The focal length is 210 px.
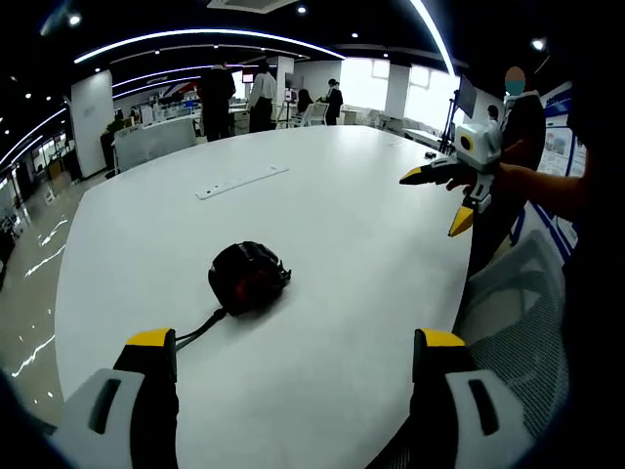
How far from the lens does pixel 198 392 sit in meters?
0.158

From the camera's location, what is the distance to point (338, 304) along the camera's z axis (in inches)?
10.78

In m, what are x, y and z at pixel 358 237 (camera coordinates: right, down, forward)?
(0.098, -0.005, 0.389)

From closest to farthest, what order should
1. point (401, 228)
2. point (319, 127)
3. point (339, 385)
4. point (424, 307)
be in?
point (339, 385) < point (424, 307) < point (401, 228) < point (319, 127)

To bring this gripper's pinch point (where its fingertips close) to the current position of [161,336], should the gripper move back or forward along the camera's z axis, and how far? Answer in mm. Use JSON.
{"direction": "back", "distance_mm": 39}

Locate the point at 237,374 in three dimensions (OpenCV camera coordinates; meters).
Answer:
(-0.078, 0.150, 0.185)

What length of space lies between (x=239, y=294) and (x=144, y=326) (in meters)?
0.163

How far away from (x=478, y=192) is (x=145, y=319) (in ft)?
1.754

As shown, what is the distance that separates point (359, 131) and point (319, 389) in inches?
68.09

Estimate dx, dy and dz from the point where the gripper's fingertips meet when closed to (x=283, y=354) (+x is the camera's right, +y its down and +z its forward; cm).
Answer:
(-3.1, 7.4, 9.8)

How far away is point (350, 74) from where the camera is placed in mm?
4358

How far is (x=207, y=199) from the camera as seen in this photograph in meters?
0.456

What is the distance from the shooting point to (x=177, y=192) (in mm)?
481

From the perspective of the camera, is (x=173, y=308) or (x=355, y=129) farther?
(x=355, y=129)

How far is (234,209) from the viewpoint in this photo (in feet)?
1.410

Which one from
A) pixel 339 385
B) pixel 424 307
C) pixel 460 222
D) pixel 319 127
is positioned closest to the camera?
pixel 339 385

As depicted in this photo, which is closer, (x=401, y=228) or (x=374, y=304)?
(x=374, y=304)

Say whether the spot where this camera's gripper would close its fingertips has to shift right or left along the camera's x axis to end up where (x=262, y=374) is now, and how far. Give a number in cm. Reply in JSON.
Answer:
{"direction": "left", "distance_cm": 5.4}

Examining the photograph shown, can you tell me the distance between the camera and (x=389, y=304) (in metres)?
0.277

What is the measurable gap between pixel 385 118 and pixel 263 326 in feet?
18.468

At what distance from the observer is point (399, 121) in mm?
4186

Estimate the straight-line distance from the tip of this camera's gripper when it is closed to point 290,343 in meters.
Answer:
0.129

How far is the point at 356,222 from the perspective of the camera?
1.410 feet

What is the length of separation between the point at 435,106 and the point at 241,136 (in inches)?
194.51

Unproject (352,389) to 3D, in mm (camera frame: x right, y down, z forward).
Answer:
(50, 167, 183)

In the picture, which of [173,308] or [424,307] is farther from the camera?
[424,307]

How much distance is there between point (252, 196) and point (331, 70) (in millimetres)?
6507
